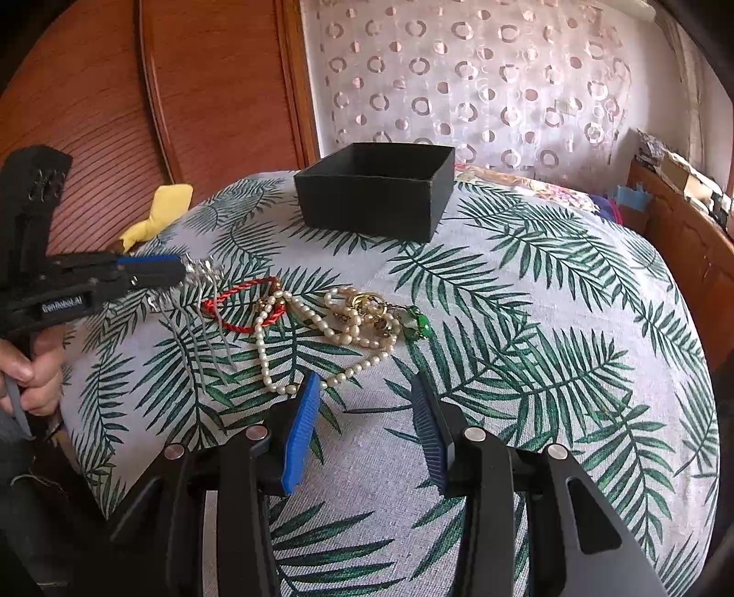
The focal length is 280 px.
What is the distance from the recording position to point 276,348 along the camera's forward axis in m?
0.168

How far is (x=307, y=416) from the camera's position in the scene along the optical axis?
0.309 ft

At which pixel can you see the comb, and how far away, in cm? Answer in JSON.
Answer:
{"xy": [201, 275], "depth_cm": 17.7}

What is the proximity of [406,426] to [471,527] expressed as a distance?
0.083 metres

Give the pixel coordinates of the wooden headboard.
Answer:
[114, 92]

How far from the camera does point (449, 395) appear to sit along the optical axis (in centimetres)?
13.5

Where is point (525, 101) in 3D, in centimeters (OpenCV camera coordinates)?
(106.0, -138.1, 126.2)

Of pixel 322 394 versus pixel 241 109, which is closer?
pixel 322 394

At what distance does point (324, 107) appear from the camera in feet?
6.125

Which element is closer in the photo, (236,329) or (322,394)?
(322,394)

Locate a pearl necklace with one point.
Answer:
[261, 350]

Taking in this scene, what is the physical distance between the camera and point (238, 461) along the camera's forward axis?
6.2 centimetres

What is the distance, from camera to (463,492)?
6.3 centimetres

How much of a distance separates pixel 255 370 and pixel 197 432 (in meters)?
0.053

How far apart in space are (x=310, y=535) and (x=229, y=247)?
0.269m

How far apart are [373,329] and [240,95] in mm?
1201

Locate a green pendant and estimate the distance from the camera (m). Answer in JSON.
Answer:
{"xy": [420, 323], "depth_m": 0.159}

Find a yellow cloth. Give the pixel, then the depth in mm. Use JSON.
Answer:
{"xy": [160, 211], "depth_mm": 520}

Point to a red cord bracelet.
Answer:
(239, 294)

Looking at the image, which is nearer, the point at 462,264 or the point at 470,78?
the point at 462,264

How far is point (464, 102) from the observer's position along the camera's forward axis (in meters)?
1.469

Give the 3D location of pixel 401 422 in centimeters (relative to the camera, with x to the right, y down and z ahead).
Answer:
(1.7, 5.4, 12.8)

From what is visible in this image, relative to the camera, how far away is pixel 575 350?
14.1cm
